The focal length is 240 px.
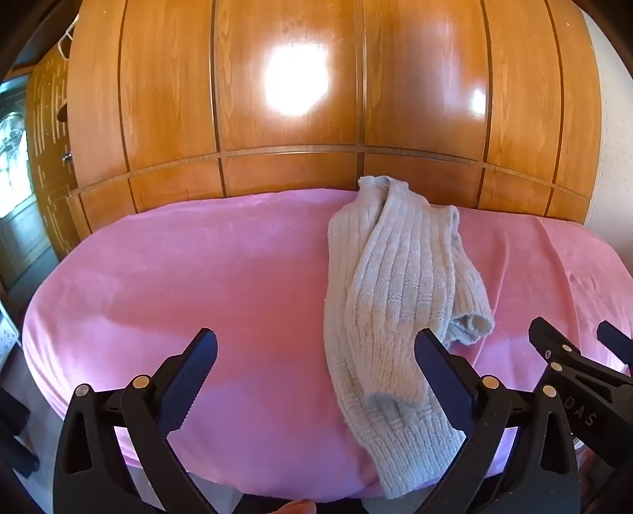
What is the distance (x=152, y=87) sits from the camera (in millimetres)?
468

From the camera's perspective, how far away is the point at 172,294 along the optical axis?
310 mm

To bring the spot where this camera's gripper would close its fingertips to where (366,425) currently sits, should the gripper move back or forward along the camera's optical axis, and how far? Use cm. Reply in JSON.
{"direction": "forward", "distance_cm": 3.3}

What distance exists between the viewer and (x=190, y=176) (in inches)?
25.08

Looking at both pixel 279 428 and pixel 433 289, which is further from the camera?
pixel 433 289

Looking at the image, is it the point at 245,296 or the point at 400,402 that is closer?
the point at 400,402

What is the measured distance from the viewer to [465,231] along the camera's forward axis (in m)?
0.437

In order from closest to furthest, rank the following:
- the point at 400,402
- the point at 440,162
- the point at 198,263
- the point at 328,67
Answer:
the point at 400,402 → the point at 198,263 → the point at 328,67 → the point at 440,162

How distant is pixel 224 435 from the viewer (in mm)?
165

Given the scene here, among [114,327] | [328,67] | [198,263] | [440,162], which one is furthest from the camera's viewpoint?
[440,162]

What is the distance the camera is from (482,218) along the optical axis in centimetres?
49.9

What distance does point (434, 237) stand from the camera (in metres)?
0.348

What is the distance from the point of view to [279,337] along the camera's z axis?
261 millimetres

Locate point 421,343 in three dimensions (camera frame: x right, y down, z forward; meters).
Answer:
(0.048, 0.036, 0.100)

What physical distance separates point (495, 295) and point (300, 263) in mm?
304

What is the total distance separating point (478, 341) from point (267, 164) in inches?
24.40

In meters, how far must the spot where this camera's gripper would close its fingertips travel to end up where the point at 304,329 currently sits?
0.146

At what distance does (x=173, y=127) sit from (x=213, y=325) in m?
0.628

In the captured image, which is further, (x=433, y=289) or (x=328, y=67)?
(x=328, y=67)

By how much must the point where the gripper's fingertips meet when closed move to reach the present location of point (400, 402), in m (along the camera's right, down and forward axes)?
(0.068, 0.074, 0.030)

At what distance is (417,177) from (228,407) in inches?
26.37

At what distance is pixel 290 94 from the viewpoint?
50.9cm

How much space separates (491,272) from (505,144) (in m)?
0.505

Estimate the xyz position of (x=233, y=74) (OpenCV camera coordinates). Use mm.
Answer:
(-215, -501, 475)

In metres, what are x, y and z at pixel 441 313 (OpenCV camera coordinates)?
(0.121, 0.048, 0.207)

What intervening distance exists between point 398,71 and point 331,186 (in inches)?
14.87

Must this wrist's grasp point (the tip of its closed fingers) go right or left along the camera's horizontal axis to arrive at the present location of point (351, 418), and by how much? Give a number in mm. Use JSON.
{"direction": "right", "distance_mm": 31}
